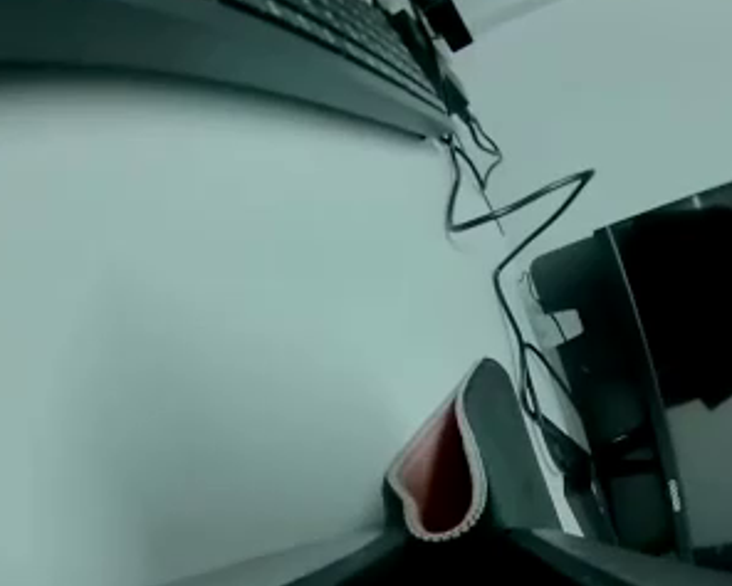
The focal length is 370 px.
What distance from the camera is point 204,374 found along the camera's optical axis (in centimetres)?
8.9

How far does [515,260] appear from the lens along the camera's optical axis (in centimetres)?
46.4

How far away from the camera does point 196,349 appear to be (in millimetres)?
90

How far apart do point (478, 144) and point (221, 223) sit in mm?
467

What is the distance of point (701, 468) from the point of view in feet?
0.873

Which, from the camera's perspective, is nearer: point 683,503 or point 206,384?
point 206,384

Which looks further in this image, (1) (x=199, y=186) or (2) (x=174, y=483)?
(1) (x=199, y=186)

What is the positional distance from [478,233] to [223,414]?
326mm

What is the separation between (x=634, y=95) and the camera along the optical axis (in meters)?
0.432

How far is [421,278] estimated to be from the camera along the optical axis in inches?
8.31

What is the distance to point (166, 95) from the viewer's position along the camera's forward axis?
0.109m

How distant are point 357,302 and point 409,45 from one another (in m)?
0.297

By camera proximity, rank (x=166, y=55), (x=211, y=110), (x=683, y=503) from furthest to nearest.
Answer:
1. (x=683, y=503)
2. (x=211, y=110)
3. (x=166, y=55)

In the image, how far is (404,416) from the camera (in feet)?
0.473

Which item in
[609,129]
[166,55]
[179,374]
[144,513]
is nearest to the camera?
[144,513]

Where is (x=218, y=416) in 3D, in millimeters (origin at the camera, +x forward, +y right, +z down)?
(86, -36, 28)

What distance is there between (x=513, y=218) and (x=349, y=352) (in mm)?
438

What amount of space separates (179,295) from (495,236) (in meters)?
0.398

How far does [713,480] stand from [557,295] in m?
0.289

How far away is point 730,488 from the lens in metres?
0.246

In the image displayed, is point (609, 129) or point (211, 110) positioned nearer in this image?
point (211, 110)

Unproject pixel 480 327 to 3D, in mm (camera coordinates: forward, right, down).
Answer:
(265, 84, 24)

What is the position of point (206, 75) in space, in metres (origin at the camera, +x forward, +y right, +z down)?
(0.121, -0.056, -0.074)
